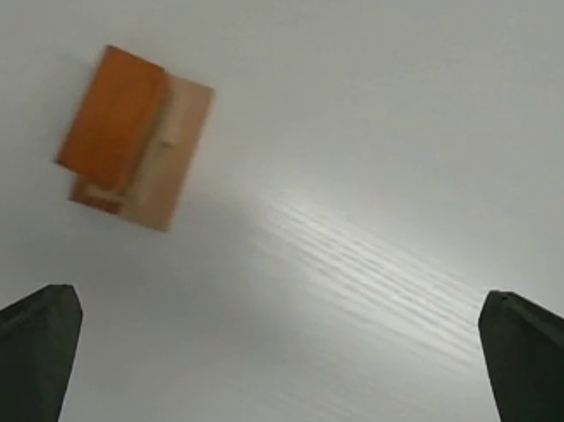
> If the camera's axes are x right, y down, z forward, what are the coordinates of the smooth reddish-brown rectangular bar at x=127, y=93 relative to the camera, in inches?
-2.8, -2.0, 12.0
